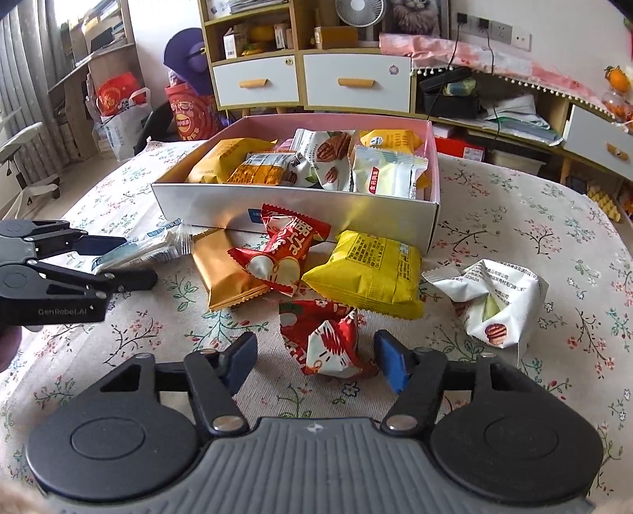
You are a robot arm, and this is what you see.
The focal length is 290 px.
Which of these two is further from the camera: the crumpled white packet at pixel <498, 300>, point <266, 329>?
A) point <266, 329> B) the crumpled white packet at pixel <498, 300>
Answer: A)
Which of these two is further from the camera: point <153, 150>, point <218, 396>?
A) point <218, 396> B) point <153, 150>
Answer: B)
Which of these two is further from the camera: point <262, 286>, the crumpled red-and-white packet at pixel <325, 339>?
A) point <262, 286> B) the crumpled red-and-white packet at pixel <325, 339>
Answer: A)
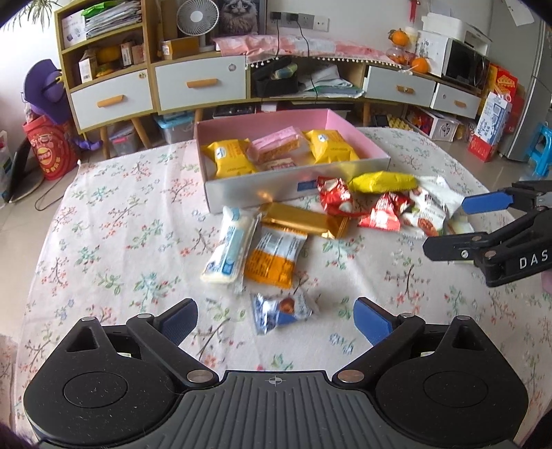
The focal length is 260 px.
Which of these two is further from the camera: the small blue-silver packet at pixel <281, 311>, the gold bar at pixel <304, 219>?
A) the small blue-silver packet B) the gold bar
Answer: B)
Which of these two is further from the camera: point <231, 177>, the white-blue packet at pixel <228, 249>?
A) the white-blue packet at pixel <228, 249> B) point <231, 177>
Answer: B)
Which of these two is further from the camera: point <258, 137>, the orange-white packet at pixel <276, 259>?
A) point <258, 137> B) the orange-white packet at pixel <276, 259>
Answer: A)
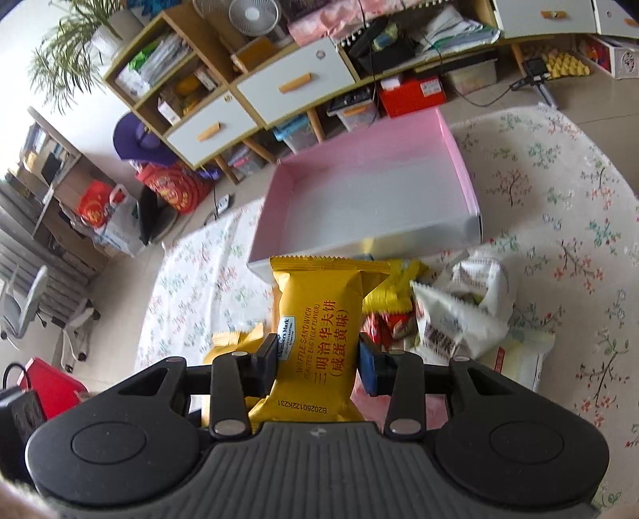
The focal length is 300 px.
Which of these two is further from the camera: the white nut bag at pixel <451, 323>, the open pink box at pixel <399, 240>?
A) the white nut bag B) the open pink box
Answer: B)
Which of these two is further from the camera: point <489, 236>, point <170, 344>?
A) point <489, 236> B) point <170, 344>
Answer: B)
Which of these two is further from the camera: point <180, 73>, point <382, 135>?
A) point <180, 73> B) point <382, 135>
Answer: A)
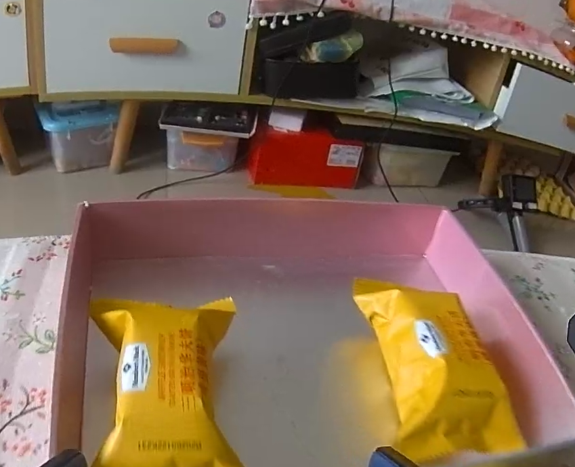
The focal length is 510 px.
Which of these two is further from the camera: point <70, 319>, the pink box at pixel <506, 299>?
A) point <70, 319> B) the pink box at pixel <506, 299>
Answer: B)
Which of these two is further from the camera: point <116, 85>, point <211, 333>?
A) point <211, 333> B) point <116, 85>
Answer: B)
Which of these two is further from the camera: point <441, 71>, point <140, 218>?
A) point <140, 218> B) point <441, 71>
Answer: B)
